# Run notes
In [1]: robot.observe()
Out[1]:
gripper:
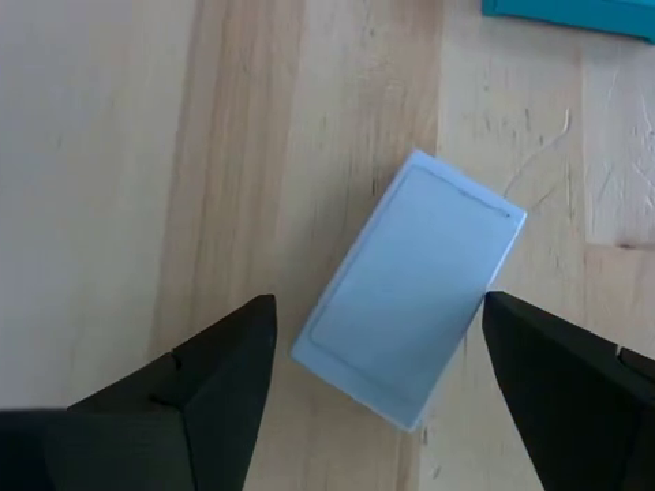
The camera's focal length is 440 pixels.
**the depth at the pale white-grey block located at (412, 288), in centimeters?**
Around 10.8 cm

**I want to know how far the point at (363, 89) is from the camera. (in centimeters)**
Around 13.5 cm

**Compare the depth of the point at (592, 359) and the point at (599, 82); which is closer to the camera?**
The point at (592, 359)

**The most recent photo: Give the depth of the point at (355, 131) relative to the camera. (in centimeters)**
Around 13.2 cm

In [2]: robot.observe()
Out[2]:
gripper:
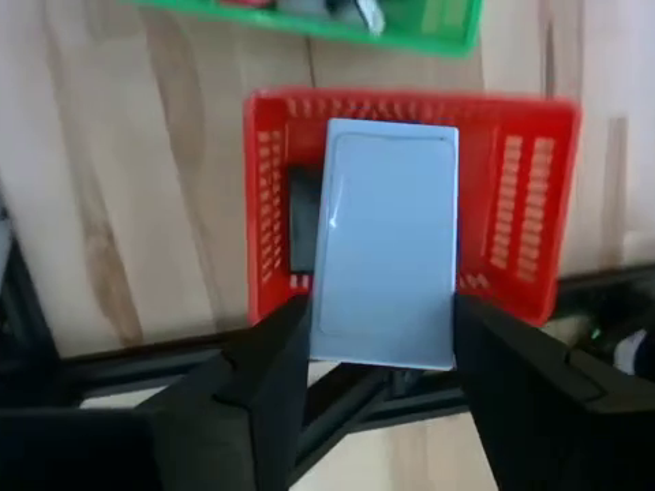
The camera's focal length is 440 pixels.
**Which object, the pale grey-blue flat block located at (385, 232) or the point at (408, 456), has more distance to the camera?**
The point at (408, 456)

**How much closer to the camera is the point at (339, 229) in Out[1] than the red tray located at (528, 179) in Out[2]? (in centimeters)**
10.7 cm

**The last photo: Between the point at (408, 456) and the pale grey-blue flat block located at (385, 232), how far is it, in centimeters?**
Around 26.4 cm

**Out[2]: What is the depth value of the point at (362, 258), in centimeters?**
Around 10.9 cm

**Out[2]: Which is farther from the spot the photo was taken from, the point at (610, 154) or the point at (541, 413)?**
The point at (610, 154)

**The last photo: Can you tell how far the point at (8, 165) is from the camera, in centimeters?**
Around 25.3 cm

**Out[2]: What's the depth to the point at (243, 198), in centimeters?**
Around 26.2 cm

